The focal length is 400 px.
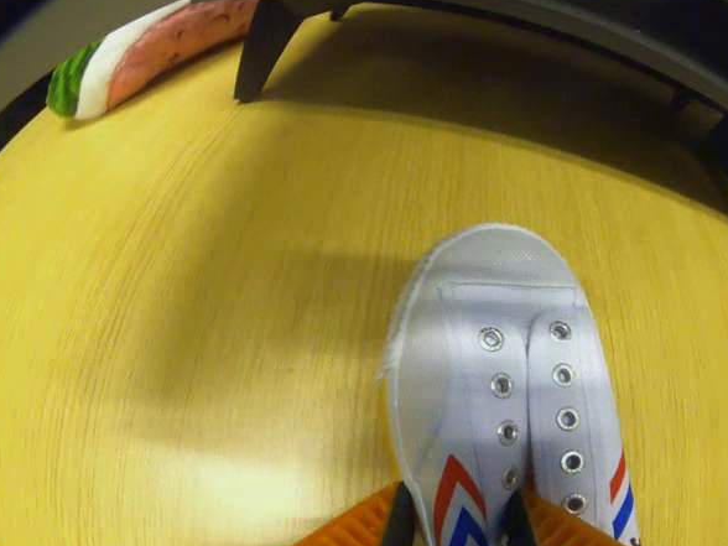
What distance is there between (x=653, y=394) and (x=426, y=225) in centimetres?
15.3

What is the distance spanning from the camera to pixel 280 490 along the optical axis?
0.423 ft

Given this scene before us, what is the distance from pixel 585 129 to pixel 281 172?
23.2 centimetres

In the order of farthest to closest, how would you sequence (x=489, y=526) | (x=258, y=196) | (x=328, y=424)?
(x=258, y=196), (x=328, y=424), (x=489, y=526)

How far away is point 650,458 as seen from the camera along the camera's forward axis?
0.13m

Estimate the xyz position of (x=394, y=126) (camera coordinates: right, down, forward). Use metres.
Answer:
(0.014, -0.105, 0.235)

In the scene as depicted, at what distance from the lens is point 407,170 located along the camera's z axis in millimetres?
215

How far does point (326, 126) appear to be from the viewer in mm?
232

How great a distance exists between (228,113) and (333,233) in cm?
13.8

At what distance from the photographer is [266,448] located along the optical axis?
0.453ft

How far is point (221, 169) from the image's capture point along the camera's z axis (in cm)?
21.1

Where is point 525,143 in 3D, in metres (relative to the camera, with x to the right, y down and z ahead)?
(0.102, -0.104, 0.241)

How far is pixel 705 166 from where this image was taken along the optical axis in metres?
0.28

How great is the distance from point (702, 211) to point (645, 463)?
9.71 inches

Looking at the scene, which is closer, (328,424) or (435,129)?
(328,424)

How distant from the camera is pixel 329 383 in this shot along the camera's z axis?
0.501ft

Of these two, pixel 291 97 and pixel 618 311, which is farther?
pixel 291 97

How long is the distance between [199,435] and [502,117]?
282 millimetres

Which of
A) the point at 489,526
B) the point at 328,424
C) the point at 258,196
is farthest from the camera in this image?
the point at 258,196

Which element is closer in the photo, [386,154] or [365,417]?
[365,417]

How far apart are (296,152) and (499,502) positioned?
21.5cm

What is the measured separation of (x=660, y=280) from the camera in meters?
0.19

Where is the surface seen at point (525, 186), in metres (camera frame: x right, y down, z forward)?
(0.092, -0.062, 0.217)
